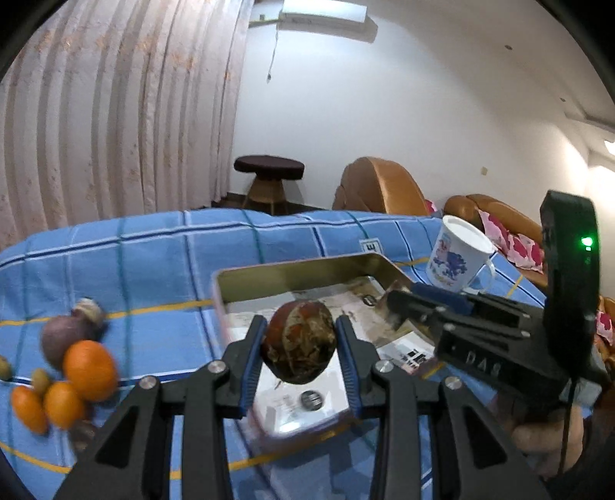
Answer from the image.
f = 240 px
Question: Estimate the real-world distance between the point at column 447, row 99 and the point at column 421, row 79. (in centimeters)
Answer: 36 centimeters

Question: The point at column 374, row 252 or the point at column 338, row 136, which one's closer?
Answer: the point at column 374, row 252

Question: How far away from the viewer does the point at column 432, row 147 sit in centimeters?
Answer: 201 centimeters

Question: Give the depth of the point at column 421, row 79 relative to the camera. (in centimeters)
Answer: 162 centimeters

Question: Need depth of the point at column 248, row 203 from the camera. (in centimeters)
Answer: 198 centimeters

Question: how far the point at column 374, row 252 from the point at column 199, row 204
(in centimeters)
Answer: 193 centimeters

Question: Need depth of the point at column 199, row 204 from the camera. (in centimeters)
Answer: 188 centimeters

